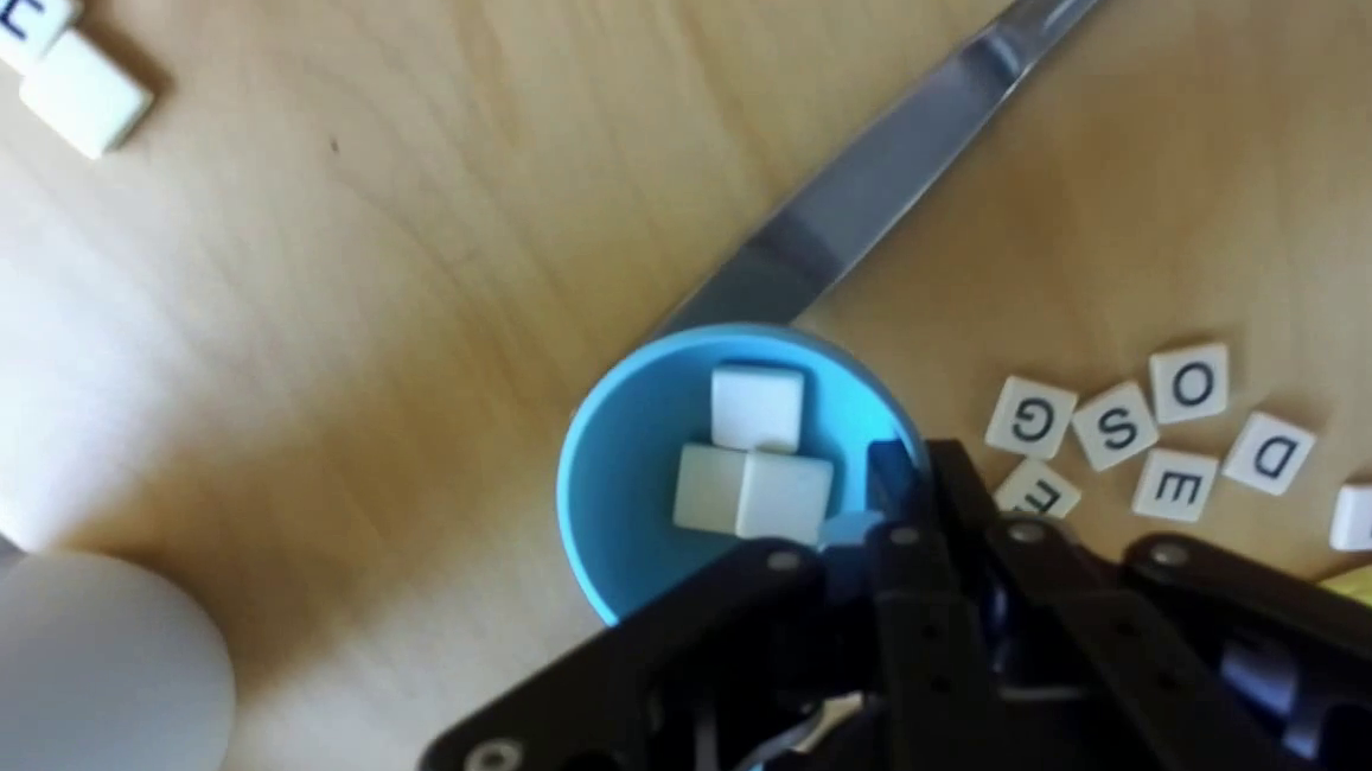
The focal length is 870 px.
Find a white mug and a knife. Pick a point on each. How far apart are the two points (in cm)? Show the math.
White mug: pixel (106, 683), depth ≈ 18.6 cm
Knife: pixel (854, 204), depth ≈ 20.2 cm
Gap in the image plane ≈ 19.3 cm
Depth gap = 20.2 - 18.6 = 1.6 cm
Straight-line distance = √(gap in the image plane² + depth gap²) = √(19.3² + 1.6²) = 19.4 cm
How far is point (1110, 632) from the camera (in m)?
0.097
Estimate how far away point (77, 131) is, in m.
0.190
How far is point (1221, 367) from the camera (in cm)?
22.2
